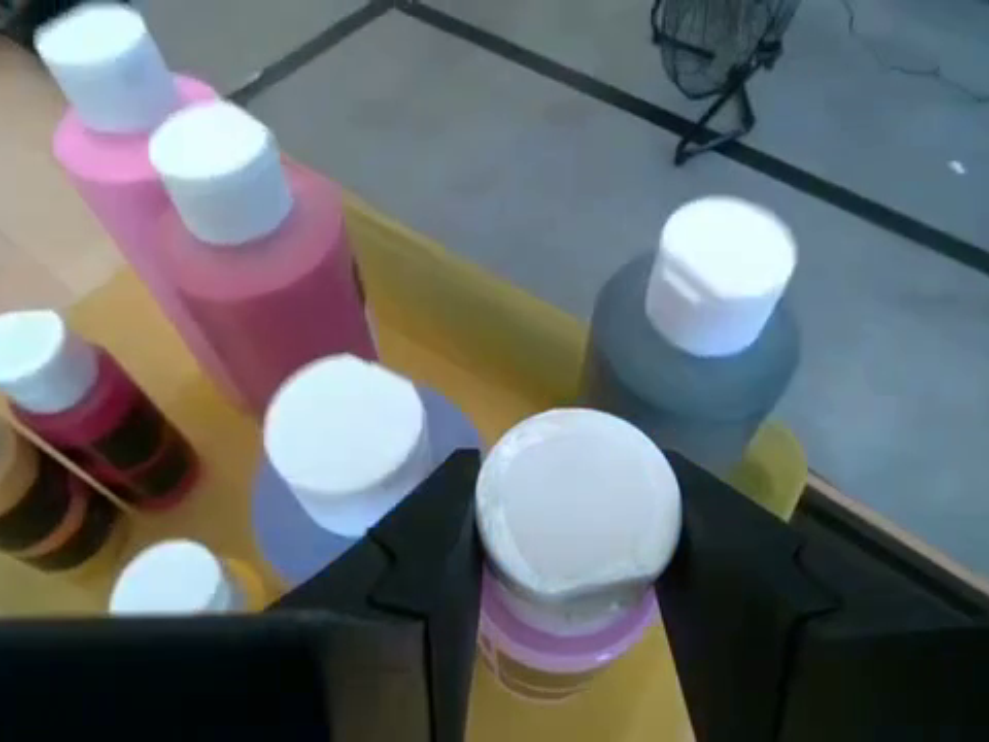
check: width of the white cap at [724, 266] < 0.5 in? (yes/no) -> No
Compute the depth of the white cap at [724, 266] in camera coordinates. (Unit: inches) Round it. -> Around 5 in
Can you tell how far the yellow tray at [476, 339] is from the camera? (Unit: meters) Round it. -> Around 0.29 m
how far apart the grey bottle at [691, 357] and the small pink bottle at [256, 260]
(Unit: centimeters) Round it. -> Around 11 cm
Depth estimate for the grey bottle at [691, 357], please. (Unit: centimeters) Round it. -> Around 15 cm
